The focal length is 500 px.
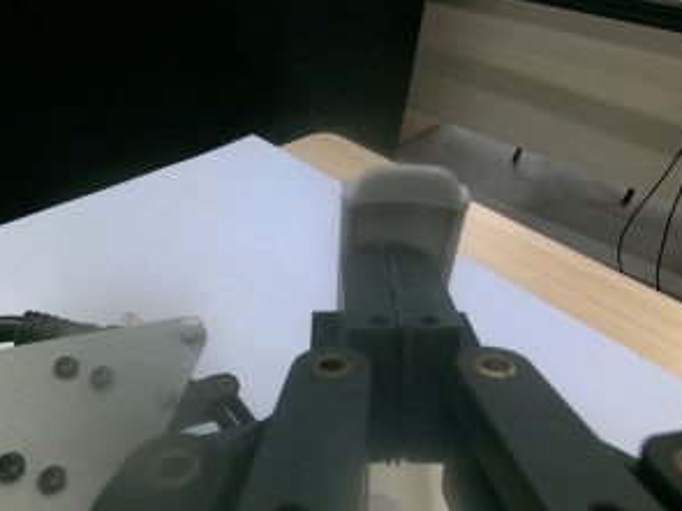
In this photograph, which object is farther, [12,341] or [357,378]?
[12,341]

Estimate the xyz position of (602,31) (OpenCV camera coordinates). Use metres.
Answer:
(0.616, -0.529, 1.181)

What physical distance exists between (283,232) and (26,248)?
0.622ft

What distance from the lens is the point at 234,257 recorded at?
370mm

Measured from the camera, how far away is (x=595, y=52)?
1.21 meters

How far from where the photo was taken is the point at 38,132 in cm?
64.5

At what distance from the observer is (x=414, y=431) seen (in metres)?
0.08

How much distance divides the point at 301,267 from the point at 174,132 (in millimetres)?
548

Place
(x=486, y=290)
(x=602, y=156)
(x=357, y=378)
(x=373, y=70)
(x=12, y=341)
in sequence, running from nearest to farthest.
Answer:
(x=357, y=378), (x=12, y=341), (x=486, y=290), (x=373, y=70), (x=602, y=156)

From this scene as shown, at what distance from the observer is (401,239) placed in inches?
4.95

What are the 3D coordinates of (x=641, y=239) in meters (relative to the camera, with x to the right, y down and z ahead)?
(0.919, -0.049, 1.538)

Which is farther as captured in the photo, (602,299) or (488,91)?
(488,91)

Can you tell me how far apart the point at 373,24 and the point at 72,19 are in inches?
26.12

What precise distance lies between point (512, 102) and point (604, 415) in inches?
50.55

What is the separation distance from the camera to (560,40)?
4.088 ft

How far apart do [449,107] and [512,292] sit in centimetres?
129.7

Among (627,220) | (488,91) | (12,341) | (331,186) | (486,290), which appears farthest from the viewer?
(627,220)

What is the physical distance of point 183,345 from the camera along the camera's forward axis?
11.8 cm

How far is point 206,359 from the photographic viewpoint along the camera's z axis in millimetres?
295

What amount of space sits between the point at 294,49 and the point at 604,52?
767 millimetres

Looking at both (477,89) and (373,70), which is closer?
(373,70)

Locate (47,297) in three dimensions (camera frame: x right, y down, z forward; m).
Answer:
(-0.195, 0.028, 0.331)

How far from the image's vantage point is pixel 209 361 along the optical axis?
29.4cm
